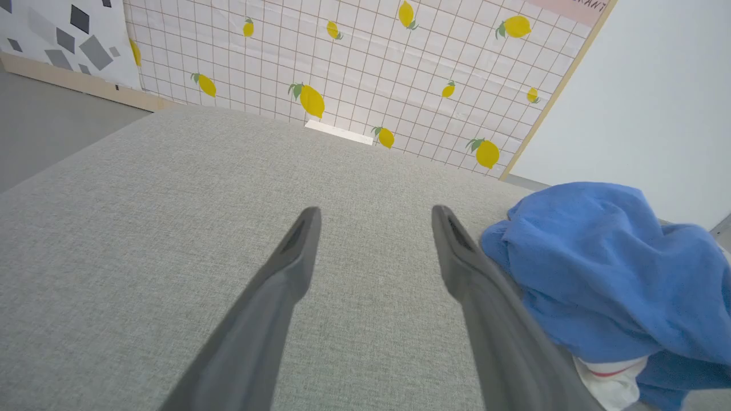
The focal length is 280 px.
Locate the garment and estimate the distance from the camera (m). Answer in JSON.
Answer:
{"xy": [599, 268], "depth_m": 0.170}

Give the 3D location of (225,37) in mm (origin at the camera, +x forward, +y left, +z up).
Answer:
(790, 399, 456)

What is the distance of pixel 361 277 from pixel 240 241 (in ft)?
0.316

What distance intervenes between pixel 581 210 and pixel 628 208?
34mm

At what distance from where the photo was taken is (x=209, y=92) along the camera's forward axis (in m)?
0.896

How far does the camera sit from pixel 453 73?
30.75 inches

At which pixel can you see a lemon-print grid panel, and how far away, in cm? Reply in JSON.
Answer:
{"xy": [370, 69], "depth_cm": 80.0}

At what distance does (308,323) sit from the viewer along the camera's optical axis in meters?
0.174

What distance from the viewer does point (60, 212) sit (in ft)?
0.660

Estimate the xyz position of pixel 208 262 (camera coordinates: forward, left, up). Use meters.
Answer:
(0.192, 0.109, -0.047)

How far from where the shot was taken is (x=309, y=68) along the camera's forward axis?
0.817 meters

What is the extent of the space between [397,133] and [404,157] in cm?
52.7

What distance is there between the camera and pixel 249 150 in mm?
314

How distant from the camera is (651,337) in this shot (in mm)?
158

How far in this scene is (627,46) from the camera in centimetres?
83.0

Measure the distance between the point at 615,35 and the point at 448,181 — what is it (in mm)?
934

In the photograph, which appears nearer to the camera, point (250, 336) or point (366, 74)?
point (250, 336)

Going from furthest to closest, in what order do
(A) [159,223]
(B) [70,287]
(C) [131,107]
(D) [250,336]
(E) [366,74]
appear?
(C) [131,107] > (E) [366,74] > (A) [159,223] > (B) [70,287] > (D) [250,336]

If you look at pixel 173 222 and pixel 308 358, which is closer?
pixel 308 358
